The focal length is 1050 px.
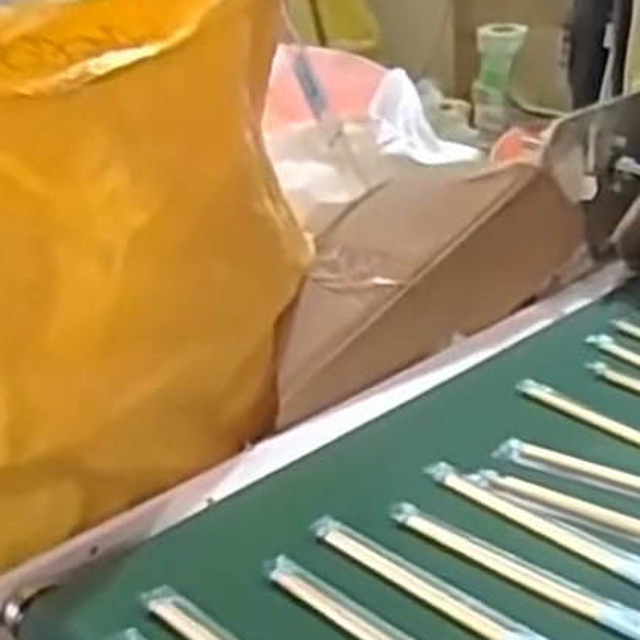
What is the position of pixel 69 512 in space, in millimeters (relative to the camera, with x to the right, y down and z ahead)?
(-174, 137, 763)

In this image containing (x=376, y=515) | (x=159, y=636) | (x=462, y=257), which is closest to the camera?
(x=159, y=636)

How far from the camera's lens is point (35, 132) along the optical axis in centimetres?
61.8

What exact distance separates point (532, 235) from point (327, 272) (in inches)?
8.36

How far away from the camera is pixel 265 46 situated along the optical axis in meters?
0.716

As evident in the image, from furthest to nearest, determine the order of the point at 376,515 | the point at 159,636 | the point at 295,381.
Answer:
the point at 295,381
the point at 376,515
the point at 159,636

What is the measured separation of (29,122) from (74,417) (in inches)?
7.63

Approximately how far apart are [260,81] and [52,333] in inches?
8.59

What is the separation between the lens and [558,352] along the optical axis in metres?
0.904

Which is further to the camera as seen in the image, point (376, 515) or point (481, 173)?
point (481, 173)

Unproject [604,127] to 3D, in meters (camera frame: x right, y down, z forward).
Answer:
(0.269, -0.181, 1.004)

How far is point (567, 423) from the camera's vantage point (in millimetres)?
805

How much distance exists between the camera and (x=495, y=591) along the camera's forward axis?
2.070 ft

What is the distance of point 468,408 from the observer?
2.721 ft

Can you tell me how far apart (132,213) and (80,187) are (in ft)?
0.122

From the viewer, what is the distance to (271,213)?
76.3 cm

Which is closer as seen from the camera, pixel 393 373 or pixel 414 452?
pixel 414 452

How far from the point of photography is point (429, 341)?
92.7cm

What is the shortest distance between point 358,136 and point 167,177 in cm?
39.6

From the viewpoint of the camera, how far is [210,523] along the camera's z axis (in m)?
0.726

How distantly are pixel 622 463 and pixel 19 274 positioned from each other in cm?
42.4

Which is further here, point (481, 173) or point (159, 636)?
point (481, 173)

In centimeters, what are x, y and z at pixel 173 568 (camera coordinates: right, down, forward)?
(-9.3, 15.9, 67.6)
